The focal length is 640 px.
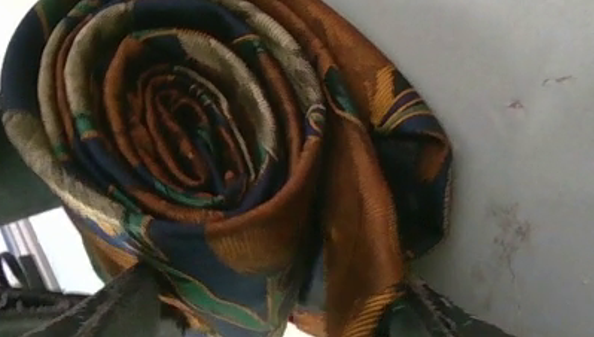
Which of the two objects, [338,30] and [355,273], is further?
[338,30]

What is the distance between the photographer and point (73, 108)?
0.133 metres

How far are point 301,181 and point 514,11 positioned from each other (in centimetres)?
4.9

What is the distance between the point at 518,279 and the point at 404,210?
0.025 metres

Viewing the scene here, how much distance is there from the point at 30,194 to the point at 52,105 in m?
0.067

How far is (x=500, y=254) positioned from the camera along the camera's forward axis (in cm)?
12.4

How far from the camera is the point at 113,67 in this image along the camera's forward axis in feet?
0.451

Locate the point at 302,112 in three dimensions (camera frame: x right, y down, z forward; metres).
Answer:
(0.001, -0.011, 0.134)

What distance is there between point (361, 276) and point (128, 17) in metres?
0.075

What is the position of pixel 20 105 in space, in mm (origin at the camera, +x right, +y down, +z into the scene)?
(-60, -14, 136)

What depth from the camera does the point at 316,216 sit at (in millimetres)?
135

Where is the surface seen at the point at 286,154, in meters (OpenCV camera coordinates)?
(-0.002, -0.003, 0.131)

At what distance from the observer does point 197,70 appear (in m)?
0.140

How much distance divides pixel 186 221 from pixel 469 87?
0.060 meters

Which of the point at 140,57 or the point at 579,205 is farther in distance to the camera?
the point at 140,57

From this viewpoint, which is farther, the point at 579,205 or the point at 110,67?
the point at 110,67

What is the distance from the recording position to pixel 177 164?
0.135 metres

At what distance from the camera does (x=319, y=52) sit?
0.139m

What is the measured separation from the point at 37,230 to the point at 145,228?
391 millimetres

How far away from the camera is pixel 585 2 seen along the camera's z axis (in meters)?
0.104

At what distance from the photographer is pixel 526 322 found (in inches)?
4.79
